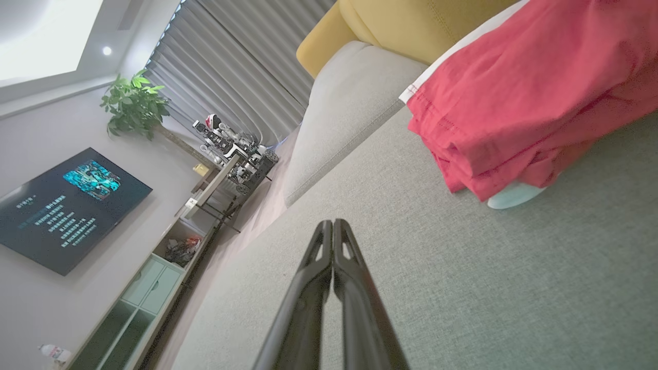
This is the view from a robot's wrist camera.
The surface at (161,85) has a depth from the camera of 345.4 centimeters.
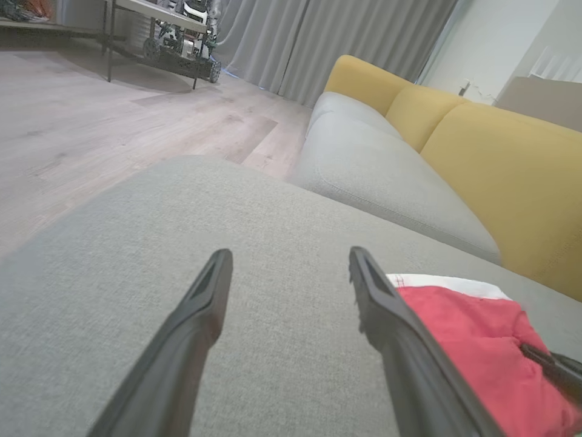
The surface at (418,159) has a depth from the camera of 121.1 centimeters.
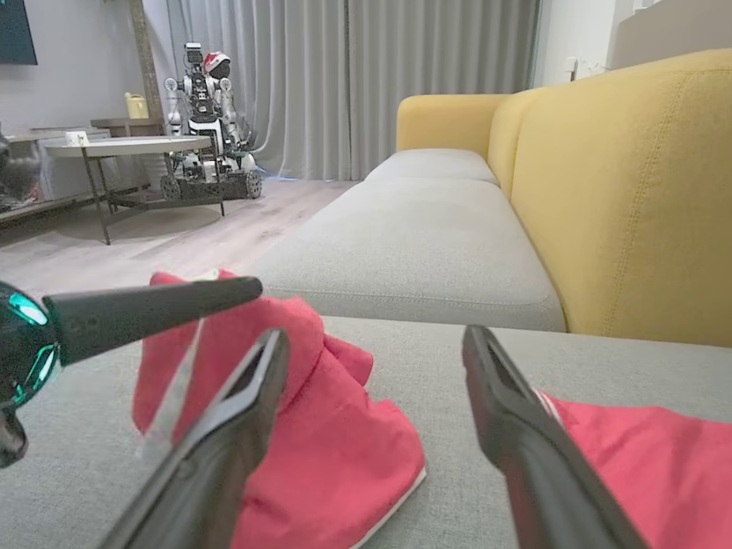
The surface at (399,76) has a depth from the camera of 331.9 centimeters.
